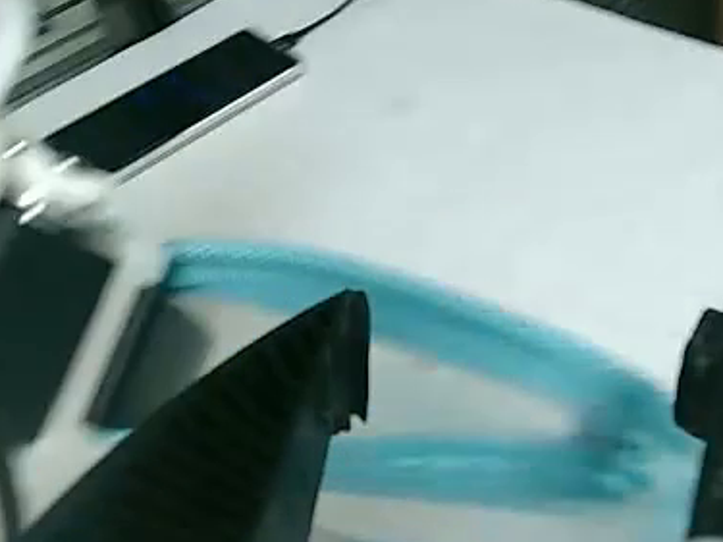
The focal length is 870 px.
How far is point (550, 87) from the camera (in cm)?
51.3
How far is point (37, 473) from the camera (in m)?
0.369
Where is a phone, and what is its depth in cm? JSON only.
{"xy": [164, 112], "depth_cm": 55.7}
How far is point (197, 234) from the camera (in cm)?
46.1
